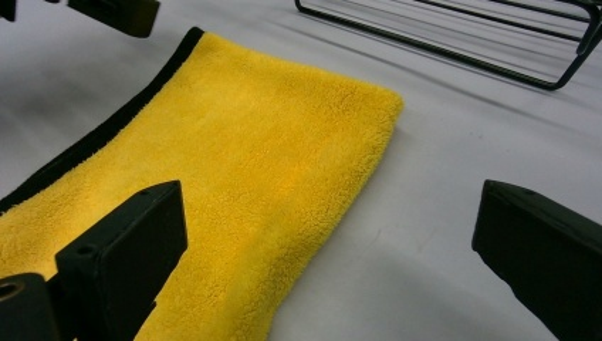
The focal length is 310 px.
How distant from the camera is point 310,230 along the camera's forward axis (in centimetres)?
13.5

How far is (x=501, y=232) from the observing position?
0.258 feet

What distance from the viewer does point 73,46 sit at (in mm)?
276

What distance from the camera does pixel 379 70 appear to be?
0.21m

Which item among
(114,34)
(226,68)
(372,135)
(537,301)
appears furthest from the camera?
(114,34)

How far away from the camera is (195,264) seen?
0.13 meters

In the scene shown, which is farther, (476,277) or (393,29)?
(393,29)

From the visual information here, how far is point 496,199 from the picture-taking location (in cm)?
7.9

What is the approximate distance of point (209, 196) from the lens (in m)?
0.15

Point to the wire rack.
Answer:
[497, 43]

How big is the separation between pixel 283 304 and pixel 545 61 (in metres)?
0.21

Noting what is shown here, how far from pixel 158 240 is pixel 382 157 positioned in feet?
0.40

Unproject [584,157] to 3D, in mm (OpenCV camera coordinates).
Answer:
(140, -7, 152)

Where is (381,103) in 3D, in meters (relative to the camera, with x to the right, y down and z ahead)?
(0.042, -0.035, 0.159)

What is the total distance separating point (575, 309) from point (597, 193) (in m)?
0.11

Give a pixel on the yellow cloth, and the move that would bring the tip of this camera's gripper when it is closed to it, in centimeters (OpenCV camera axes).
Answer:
[263,164], offset (-2.8, -1.0, 4.4)

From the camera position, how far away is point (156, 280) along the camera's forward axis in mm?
76

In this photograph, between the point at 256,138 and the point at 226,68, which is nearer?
the point at 256,138

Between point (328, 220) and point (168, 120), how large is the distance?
4.51 inches
